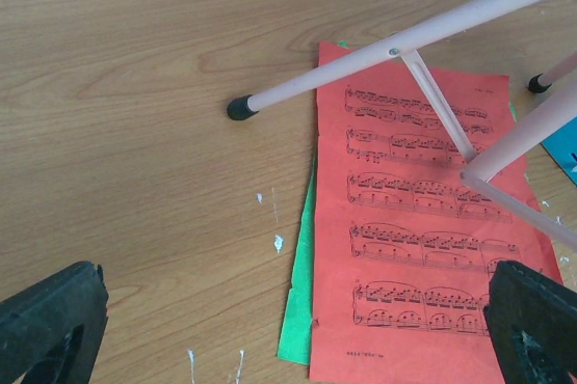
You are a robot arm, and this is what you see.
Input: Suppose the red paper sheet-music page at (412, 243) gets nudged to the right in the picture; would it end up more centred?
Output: no
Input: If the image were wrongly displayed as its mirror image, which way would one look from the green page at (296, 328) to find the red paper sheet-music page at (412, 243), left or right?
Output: left
